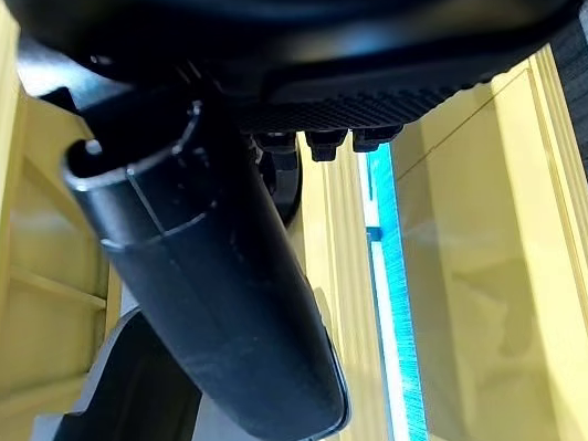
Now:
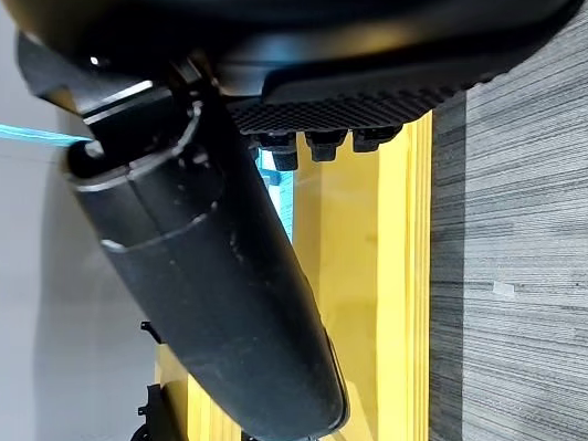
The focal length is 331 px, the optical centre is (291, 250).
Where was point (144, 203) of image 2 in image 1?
on the gripper
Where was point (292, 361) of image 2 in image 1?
on the gripper
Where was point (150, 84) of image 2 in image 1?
moved
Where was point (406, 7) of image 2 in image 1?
on the gripper
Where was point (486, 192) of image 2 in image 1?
out of view
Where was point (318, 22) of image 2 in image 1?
on the gripper
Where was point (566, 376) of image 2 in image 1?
out of view
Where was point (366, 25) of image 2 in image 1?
on the gripper
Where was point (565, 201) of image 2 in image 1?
out of view
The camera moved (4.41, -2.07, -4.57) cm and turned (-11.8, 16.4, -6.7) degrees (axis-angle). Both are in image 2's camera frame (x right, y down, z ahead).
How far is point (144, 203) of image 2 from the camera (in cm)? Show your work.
In image 1: it moves with the camera, so can't triangulate
Depth by eye ≈ 5.7 cm
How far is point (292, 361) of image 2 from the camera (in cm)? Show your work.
In image 1: it moves with the camera, so can't triangulate
Depth by eye ≈ 8.4 cm
